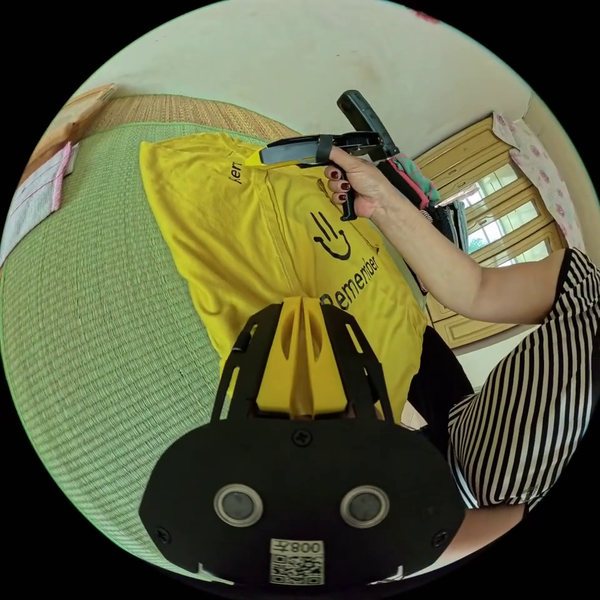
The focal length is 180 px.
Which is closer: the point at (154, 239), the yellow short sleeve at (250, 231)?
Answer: point at (154, 239)
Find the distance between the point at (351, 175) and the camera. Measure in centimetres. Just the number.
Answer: 17.1
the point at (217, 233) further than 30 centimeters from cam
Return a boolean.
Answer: false
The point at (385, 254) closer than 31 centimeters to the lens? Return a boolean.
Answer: false
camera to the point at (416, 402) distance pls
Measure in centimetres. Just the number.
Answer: 40.9
